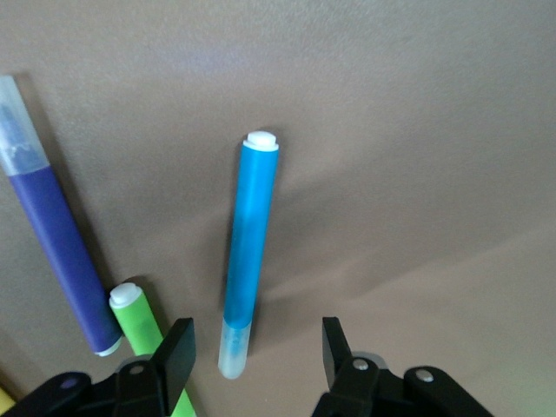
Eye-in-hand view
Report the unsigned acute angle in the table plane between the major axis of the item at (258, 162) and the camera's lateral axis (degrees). 81
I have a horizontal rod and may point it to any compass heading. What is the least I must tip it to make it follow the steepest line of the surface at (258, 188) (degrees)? 12
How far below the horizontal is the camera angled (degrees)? 67
